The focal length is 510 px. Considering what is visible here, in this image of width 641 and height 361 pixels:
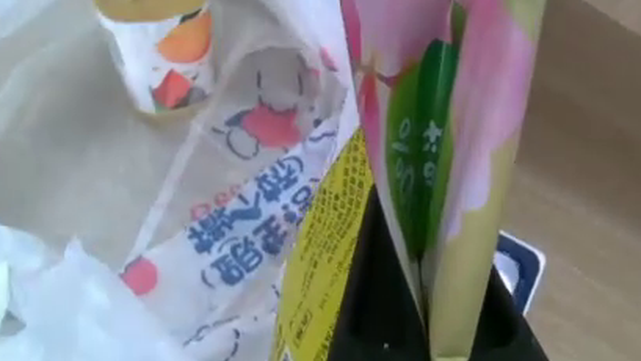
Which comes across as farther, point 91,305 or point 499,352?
point 91,305

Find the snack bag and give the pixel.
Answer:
(428, 157)

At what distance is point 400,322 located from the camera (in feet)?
0.258

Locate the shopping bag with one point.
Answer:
[52,251]

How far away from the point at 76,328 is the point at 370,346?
0.763 feet

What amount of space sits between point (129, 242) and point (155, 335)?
0.369 ft

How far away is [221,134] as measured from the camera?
1.334 feet

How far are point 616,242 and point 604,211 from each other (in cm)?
3.1

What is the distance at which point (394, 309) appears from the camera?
0.081 metres

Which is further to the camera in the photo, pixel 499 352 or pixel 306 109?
pixel 306 109

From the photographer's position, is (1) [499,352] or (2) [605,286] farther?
(2) [605,286]

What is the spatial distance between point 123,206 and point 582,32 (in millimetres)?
472

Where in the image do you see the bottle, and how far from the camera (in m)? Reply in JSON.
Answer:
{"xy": [149, 16], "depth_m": 0.283}

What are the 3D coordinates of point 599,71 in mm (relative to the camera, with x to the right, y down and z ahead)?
(286, -112, 509)

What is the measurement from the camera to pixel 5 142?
34.8cm

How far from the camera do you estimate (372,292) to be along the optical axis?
8.4 cm

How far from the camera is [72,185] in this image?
14.54 inches

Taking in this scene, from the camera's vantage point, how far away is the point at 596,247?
441 millimetres

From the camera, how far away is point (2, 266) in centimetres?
26.4

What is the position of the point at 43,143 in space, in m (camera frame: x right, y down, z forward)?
(-0.189, -0.024, 0.366)
